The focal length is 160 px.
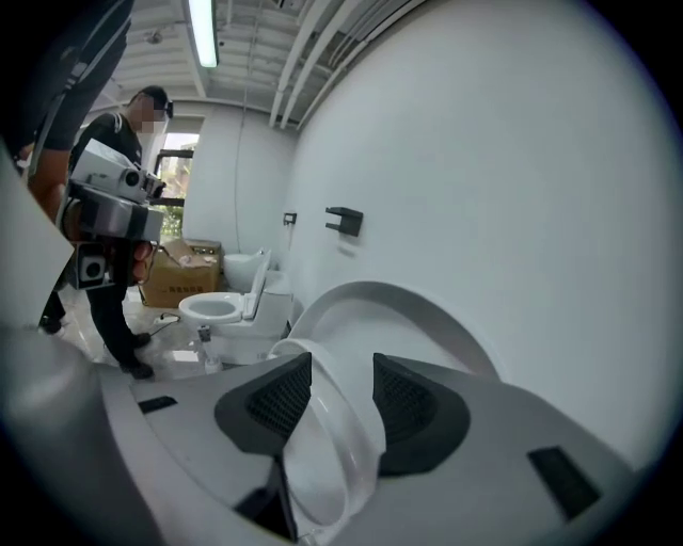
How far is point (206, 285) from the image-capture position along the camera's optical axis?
4.263 feet

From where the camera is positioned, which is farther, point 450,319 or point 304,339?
point 304,339

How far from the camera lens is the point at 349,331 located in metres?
0.231

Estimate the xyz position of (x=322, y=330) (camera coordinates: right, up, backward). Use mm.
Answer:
(-33, -99, -265)

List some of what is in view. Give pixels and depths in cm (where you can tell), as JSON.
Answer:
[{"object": "lid", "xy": [427, 320], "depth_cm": 14.4}, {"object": "seat ring", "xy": [333, 427]}]

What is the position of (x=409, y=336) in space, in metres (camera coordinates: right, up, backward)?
(0.074, -0.071, -0.164)

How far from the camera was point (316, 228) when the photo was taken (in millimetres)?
1027

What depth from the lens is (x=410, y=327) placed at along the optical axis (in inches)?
6.50

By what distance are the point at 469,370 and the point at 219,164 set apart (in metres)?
2.969

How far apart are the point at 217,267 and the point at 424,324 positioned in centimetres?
205.3

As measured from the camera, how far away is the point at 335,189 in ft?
2.762

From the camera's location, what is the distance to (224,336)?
79.6cm

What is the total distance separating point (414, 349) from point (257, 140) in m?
2.997

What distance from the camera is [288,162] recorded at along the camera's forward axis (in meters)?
2.149

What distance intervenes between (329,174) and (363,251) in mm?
667

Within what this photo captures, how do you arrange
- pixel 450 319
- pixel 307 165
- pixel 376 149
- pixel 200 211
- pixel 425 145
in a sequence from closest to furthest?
pixel 450 319 → pixel 425 145 → pixel 376 149 → pixel 307 165 → pixel 200 211

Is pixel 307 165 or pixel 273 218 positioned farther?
pixel 273 218

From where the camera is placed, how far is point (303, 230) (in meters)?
1.269
